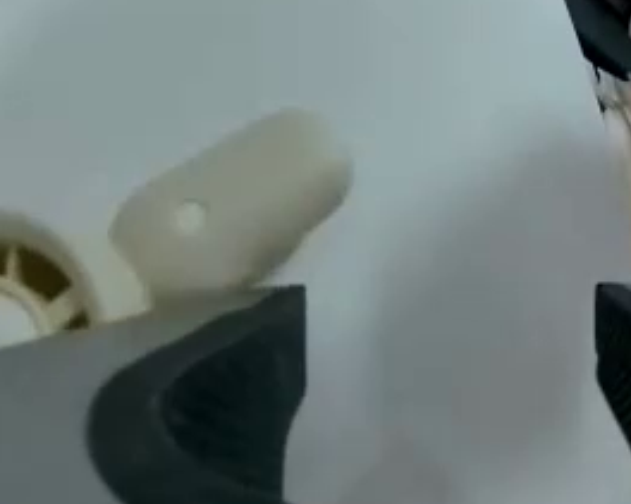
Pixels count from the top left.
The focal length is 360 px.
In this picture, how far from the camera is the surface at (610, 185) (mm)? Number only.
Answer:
164
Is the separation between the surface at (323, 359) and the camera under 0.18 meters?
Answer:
yes
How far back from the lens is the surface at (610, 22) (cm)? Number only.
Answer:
73.7
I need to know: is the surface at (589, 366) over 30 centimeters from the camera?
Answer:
no
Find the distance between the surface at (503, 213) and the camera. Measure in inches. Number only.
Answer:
5.9
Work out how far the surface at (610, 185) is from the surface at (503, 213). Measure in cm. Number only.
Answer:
8.9
